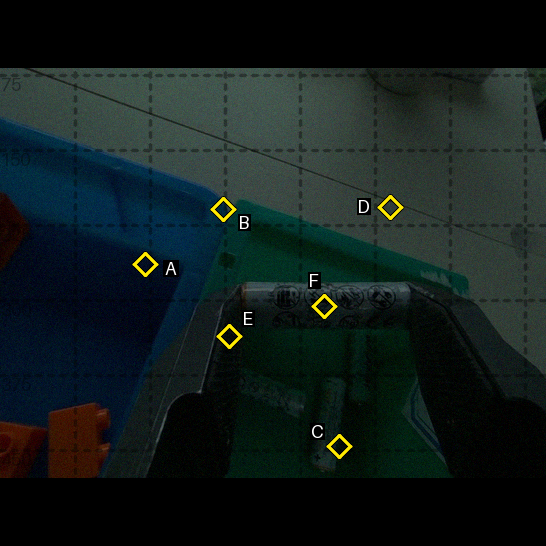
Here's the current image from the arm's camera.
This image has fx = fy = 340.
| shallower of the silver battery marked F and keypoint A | the silver battery marked F |
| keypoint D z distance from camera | 297 millimetres |
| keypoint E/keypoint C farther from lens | keypoint C |
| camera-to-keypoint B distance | 162 millimetres |
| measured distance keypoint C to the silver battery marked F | 121 millimetres |
